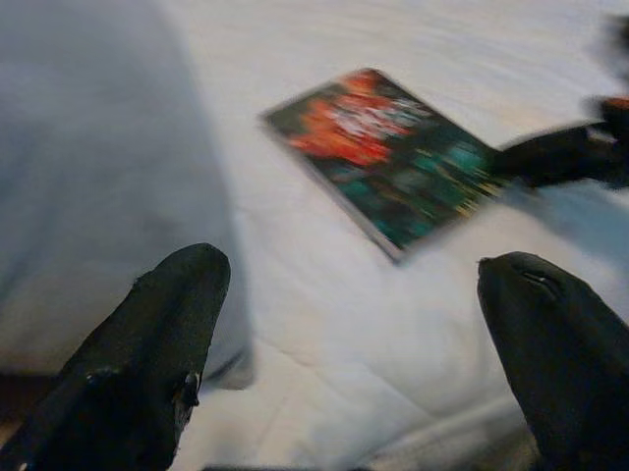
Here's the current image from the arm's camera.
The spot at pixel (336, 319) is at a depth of 287 mm.
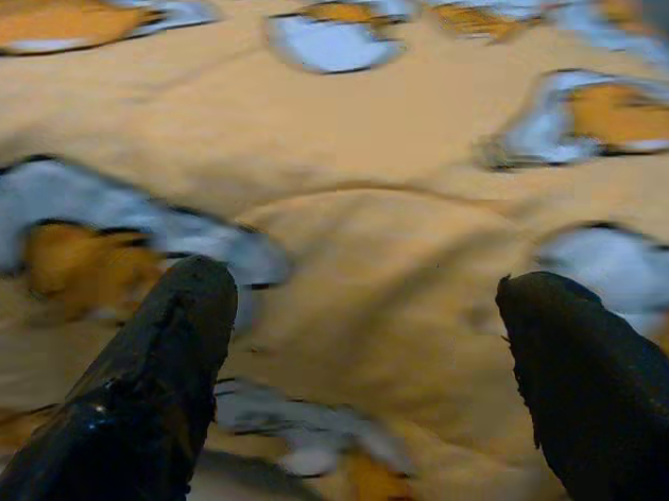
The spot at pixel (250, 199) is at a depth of 323 mm.
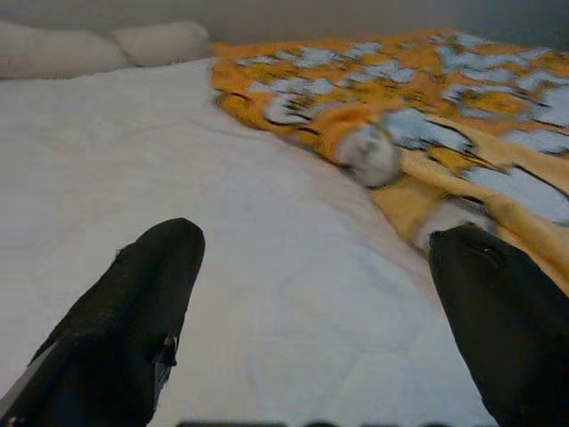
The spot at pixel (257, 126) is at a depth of 664 mm.
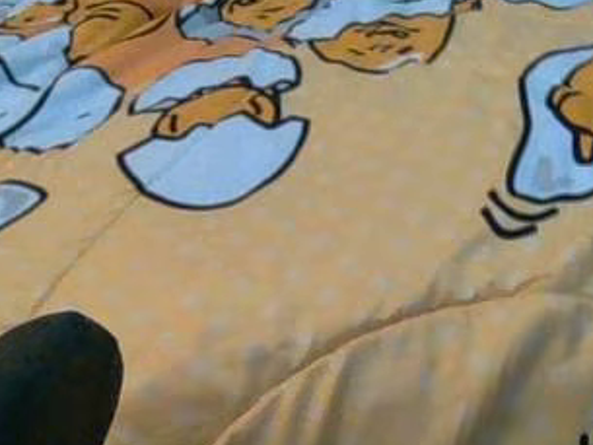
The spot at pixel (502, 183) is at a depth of 478 mm.
